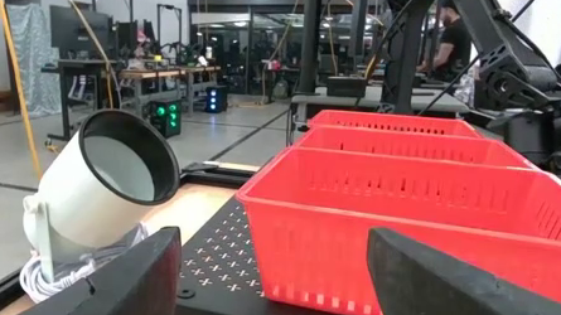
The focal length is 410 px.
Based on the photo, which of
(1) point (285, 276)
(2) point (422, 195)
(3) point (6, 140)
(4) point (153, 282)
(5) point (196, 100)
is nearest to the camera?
(4) point (153, 282)

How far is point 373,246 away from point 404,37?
0.647 m

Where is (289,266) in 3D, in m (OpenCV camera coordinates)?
(0.004, 0.062, 0.231)

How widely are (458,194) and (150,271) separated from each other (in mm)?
241

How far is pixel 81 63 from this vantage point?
3.951 meters

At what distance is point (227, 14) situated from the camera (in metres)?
5.904

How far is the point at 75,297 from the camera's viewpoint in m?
0.063

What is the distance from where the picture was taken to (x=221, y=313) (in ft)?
0.818

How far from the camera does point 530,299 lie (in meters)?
0.070

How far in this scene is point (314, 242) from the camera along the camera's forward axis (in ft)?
0.696

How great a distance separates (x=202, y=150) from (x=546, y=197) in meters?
4.112

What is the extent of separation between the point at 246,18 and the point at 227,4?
13.10 inches

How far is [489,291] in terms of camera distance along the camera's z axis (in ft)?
0.235

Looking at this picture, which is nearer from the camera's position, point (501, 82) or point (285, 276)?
point (285, 276)

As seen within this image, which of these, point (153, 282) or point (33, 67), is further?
point (33, 67)

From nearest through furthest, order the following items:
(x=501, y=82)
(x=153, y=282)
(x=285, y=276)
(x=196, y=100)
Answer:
(x=153, y=282)
(x=285, y=276)
(x=501, y=82)
(x=196, y=100)

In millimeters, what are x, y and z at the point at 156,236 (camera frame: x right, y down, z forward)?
(-29, 19, 93)

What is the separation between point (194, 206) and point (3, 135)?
15.524ft

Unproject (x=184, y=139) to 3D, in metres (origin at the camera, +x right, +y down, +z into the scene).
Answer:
(-1.109, -0.209, 4.610)

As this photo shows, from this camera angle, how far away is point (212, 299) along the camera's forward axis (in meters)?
0.262

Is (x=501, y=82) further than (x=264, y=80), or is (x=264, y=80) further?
(x=264, y=80)

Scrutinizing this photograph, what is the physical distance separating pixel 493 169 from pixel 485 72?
339 millimetres

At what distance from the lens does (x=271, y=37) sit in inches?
235.03
